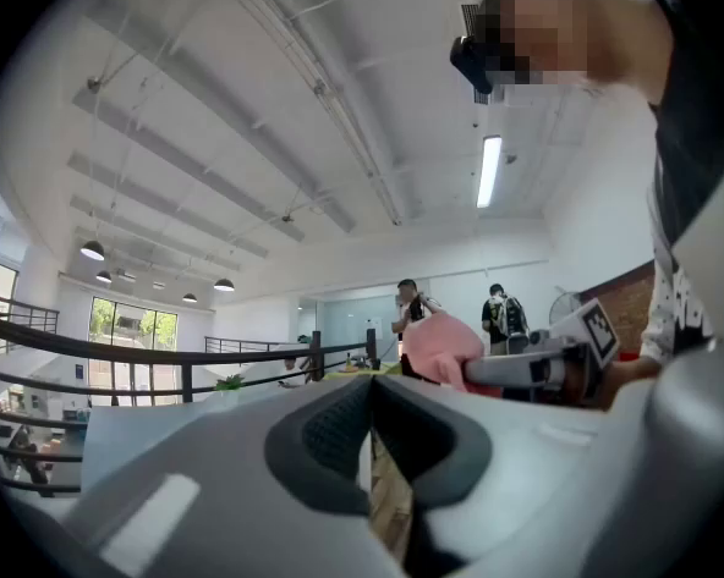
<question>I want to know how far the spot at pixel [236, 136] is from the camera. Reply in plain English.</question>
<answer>Measured from the camera, the spot at pixel [236, 136] is 1.81m away.</answer>
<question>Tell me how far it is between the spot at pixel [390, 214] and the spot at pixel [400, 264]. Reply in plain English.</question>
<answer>In the real scene, the spot at pixel [390, 214] and the spot at pixel [400, 264] are separated by 1.03m, point to point.</answer>
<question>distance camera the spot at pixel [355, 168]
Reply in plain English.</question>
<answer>Looking through the camera, the spot at pixel [355, 168] is about 2.57m away.</answer>
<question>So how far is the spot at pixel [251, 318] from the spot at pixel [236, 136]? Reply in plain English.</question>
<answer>Going straight from the spot at pixel [251, 318] to the spot at pixel [236, 136] covers 4.60m.</answer>
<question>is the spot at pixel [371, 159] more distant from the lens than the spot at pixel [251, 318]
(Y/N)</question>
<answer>N</answer>
